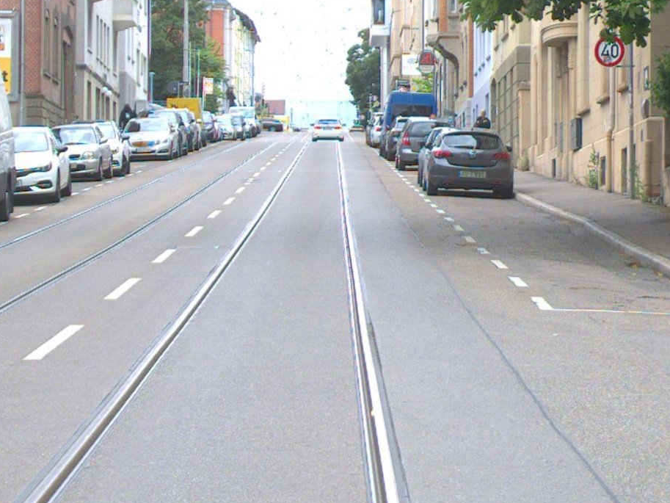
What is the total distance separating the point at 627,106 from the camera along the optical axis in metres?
50.6

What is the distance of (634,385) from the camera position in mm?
15695

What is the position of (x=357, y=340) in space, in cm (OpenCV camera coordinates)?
(16, 66, 1891)

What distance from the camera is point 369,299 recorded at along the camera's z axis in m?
23.2

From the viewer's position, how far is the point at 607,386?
51.1 ft

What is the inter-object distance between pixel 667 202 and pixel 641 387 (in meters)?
27.2

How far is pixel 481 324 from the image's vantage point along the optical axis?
20.6 m

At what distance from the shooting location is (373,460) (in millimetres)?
12212

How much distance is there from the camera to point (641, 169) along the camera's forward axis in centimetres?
4756

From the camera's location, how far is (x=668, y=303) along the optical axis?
24.0m

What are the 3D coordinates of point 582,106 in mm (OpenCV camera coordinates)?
(5841, -3388, 59218)

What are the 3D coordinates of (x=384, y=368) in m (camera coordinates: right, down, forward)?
(0.34, 0.78, 16.94)

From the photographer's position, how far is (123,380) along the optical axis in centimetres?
1574
